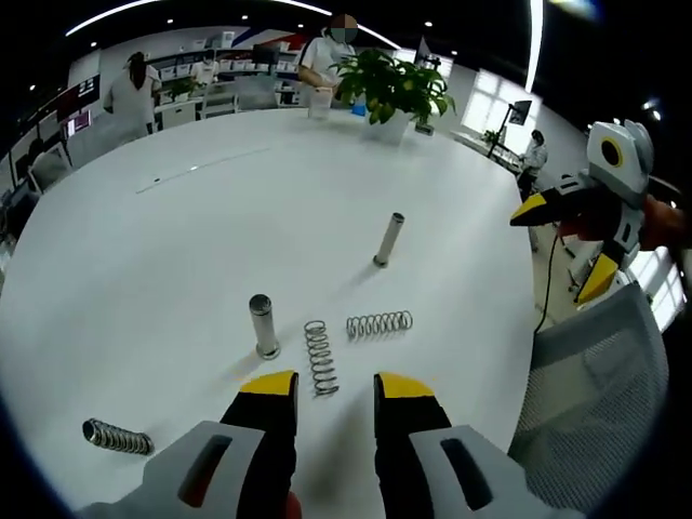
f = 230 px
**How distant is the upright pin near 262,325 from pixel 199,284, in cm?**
10.2

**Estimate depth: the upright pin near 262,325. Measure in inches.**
4.5

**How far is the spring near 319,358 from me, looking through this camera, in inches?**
6.0

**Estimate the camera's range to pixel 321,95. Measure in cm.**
67.8

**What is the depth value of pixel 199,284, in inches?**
6.8

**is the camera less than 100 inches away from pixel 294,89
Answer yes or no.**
no

